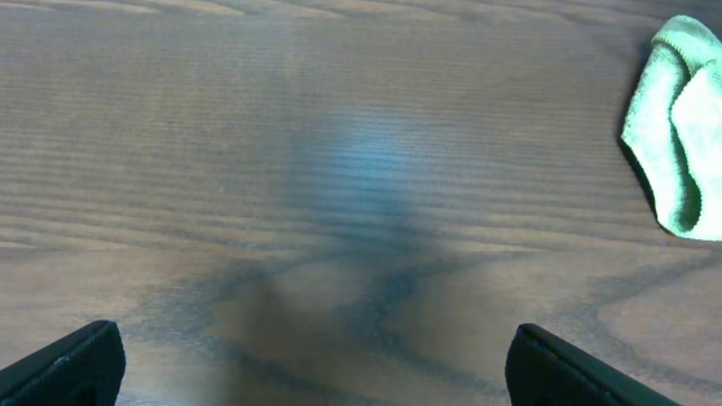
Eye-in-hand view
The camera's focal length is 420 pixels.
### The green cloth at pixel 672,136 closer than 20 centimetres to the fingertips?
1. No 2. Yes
1

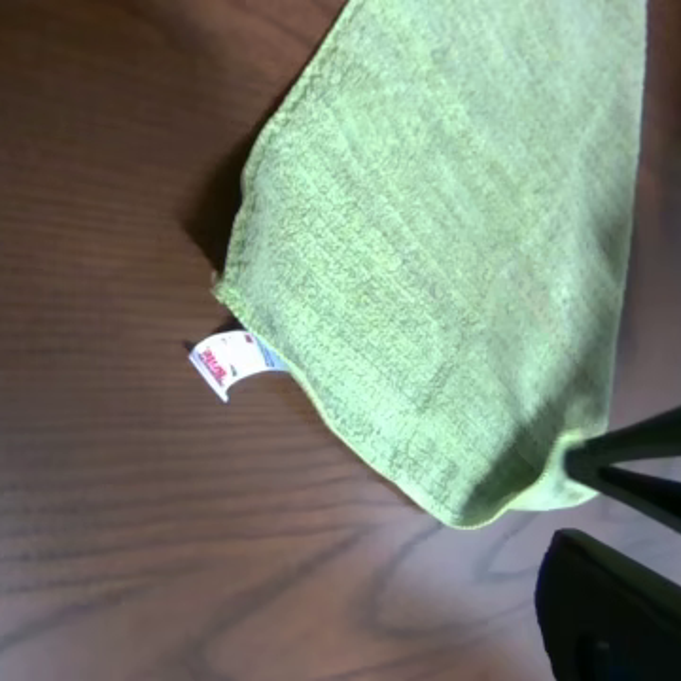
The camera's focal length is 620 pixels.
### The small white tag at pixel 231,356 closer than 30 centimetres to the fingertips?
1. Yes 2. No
1

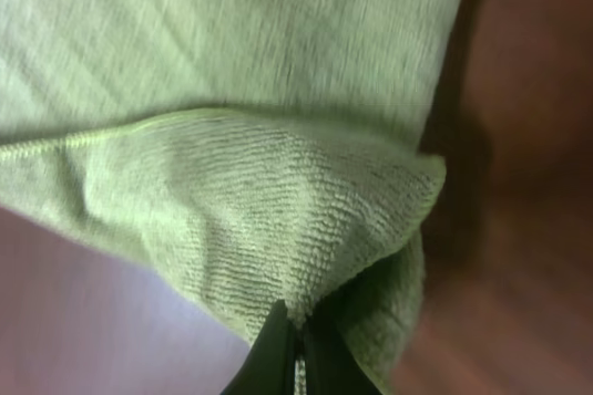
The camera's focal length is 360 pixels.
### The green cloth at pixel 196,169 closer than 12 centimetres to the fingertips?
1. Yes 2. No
1

